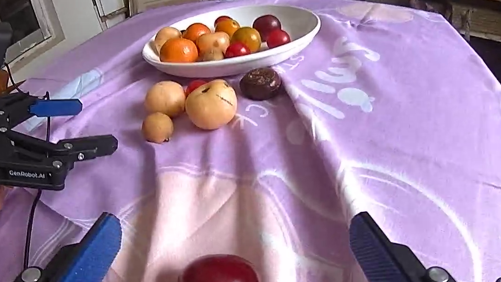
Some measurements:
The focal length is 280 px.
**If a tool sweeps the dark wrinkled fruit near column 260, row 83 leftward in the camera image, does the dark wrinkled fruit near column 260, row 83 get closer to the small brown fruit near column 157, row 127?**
yes

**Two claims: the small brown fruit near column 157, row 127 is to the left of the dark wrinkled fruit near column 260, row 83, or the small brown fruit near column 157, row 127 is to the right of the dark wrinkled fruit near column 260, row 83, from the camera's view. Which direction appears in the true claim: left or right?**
left

